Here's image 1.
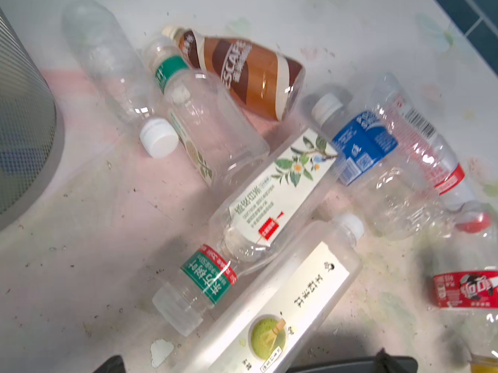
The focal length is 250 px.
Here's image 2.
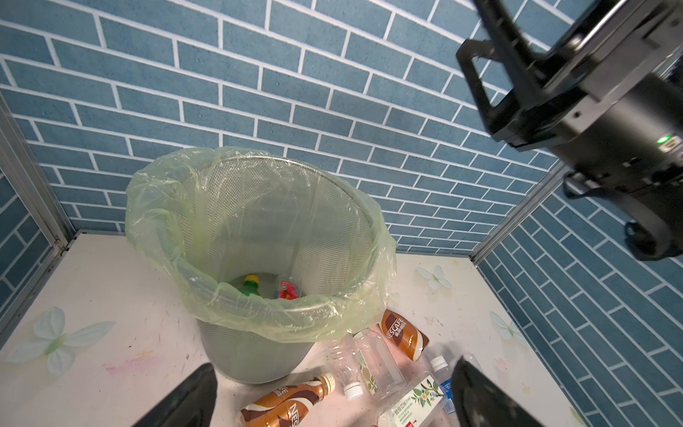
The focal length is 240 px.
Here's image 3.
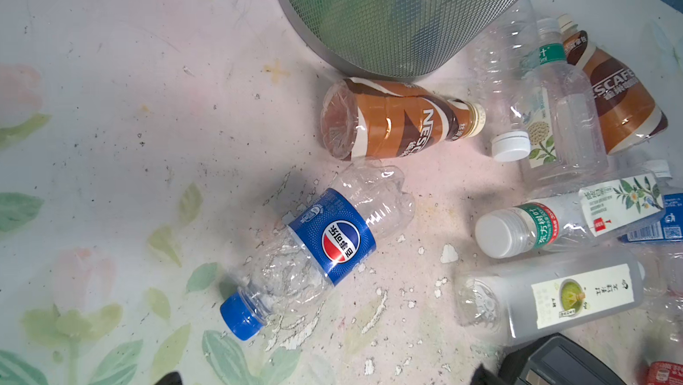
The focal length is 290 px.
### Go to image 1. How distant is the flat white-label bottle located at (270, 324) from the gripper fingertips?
~9.0 centimetres

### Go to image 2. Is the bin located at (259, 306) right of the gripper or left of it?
Left

